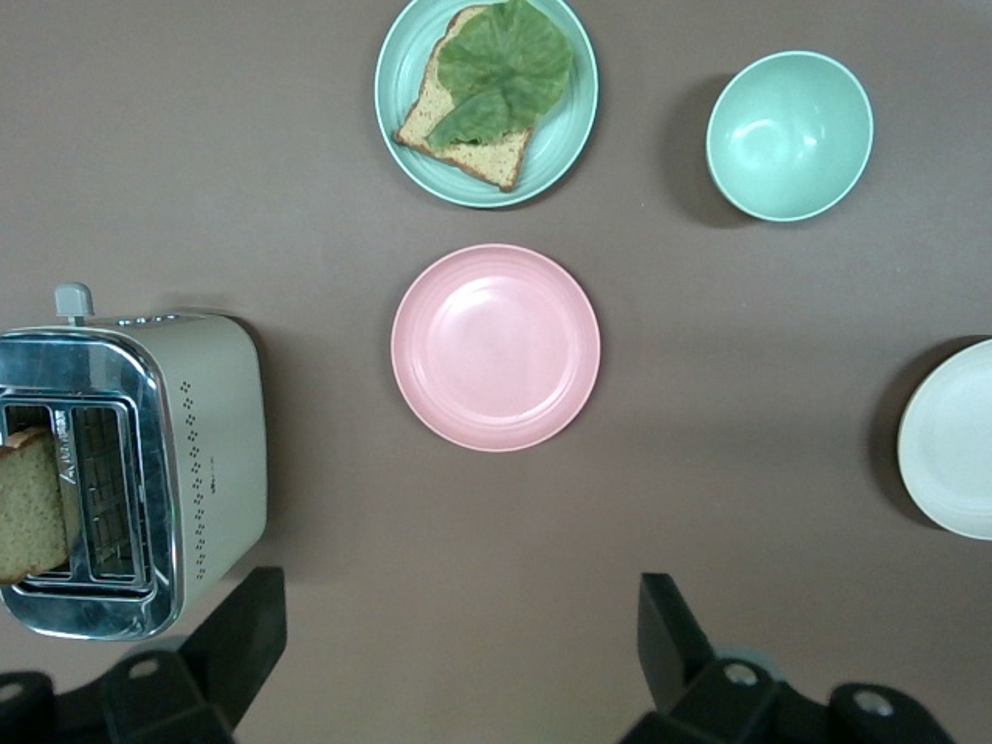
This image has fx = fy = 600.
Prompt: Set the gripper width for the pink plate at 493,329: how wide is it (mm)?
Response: roughly 198 millimeters

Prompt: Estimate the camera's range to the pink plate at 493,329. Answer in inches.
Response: roughly 23.1 inches

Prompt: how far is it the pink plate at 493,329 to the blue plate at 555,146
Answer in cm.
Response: roughly 17.8 centimeters

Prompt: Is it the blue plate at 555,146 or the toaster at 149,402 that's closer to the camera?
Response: the toaster

